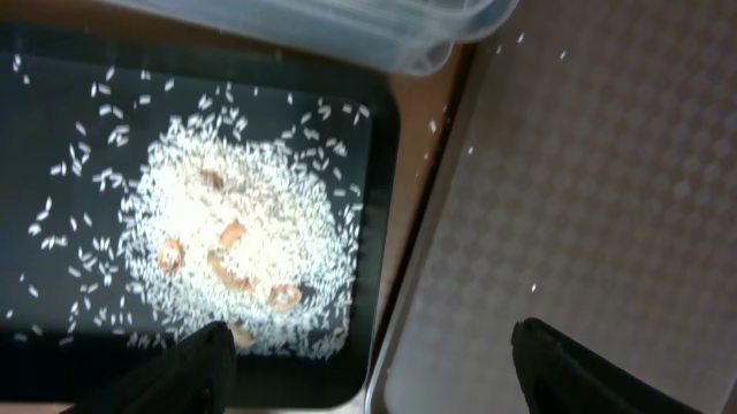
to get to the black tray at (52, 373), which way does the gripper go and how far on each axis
Left: 18 cm, down: 11 cm and forward: 8 cm
